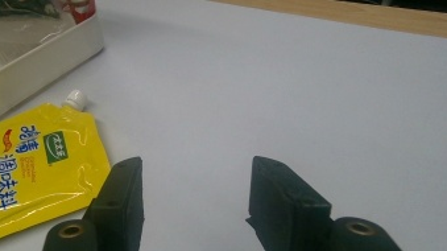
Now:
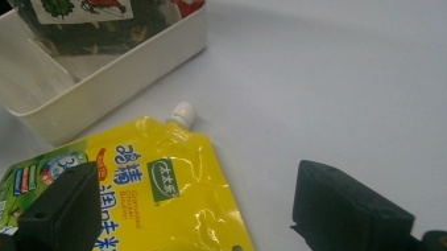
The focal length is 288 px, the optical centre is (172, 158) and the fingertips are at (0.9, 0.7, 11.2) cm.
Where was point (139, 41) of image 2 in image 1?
[39, 42]
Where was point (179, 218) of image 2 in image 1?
[65, 172]
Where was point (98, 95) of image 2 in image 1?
[4, 87]
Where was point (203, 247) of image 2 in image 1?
[81, 189]
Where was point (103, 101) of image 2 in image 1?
[11, 93]
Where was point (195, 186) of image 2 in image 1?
[80, 149]
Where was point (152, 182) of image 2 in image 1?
[46, 150]
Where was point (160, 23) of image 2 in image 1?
[56, 27]
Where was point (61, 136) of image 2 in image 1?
out of view
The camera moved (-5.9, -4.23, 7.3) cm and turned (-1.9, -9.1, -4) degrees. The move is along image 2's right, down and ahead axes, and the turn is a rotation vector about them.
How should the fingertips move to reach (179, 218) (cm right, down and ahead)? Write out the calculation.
Match in image 1: (65, 172)
Lens distortion: small
Corrected for the turn = (65, 172) rotated by (1.9, 9.1, 4) degrees = (114, 156)
Disparity in x = 114 − 179 = -65 px
Pixels from centre = 114 − 172 = -58 px
Depth = (focal length × move right − pixels from centre × move ahead) / disparity = (288 × (-5.9) − (-58) × 7.3) / (-65) = (-1699.2 − (-423.4)) / (-65) = -1275.8 / (-65) = 19.6 cm
Right of the camera = (x − centre x) × depth / focal length = (179 − 172) × 19.6 / 288 = 0.5 cm
Down from the camera = (y − centre y) × depth / focal length = (218 − 158) × 19.6 / 288 = 4.1 cm
Offset = (right, down, depth) − fingertips = (0.5, 4.1, 19.6) − (0.9, 0.7, 11.2) = (-0.4, 3.4, 8.4) cm
Is that point where the fingertips would close? no
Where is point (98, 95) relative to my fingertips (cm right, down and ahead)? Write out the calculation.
Match in image 1: (4, 87)
Lens distortion: small
Corrected for the turn = (4, 87) rotated by (1.9, 9.1, 4) degrees = (65, 73)
Disparity in x = 65 − 98 = -33 px
Pixels from centre = 65 − 172 = -107 px
Depth = (focal length × move right − pixels from centre × move ahead) / disparity = (288 × (-5.9) − (-107) × 7.3) / (-33) = (-1699.2 − (-781.1)) / (-33) = -918.1 / (-33) = 27.8 cm
Right of the camera = (x − centre x) × depth / focal length = (98 − 172) × 27.8 / 288 = -7.1 cm
Down from the camera = (y − centre y) × depth / focal length = (95 − 158) × 27.8 / 288 = -6.1 cm
Offset = (right, down, depth) − fingertips = (-7.1, -6.1, 27.8) − (0.9, 0.7, 11.2) = (-8.0, -6.8, 16.6) cm
Is that point where the fingertips would close? no
